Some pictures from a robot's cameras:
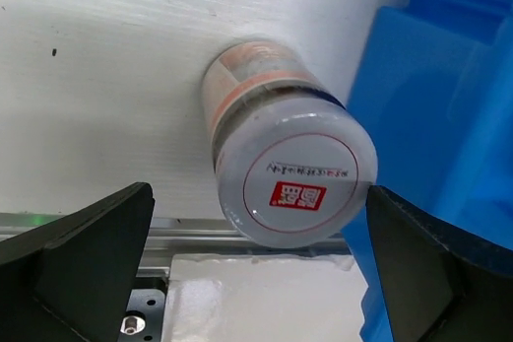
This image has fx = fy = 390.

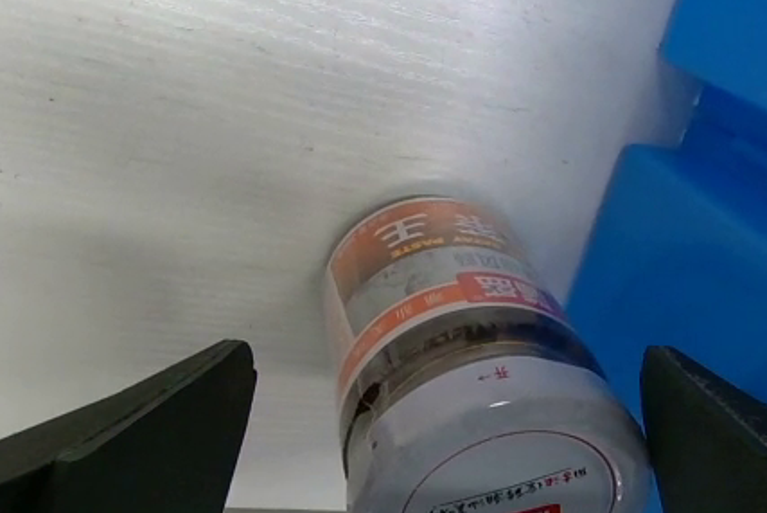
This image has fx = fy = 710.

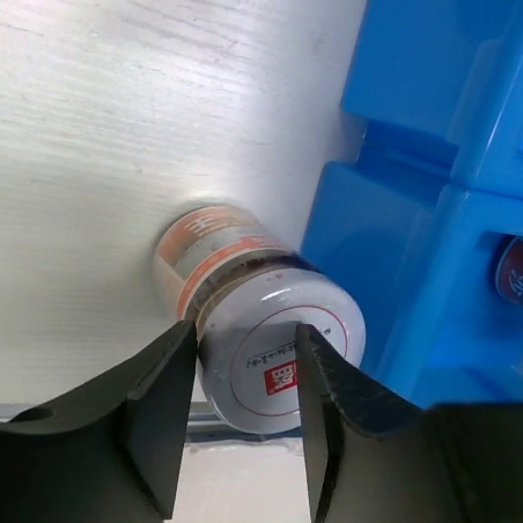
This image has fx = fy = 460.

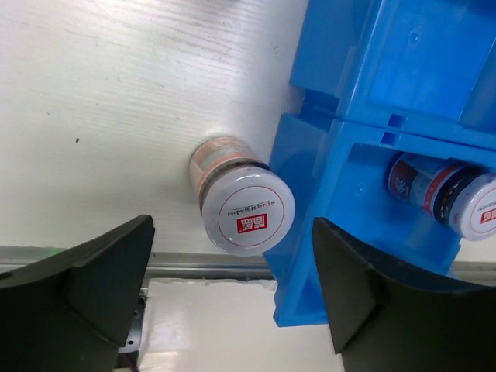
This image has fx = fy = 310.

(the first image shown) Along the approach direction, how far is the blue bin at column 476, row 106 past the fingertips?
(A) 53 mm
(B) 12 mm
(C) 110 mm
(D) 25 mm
B
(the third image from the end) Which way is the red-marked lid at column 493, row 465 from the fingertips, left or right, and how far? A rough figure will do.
10 mm right
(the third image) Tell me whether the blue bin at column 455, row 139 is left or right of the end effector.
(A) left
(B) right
B
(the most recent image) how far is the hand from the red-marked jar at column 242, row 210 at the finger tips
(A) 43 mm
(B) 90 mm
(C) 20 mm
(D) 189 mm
A
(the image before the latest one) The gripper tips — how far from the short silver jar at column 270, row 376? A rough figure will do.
18 mm
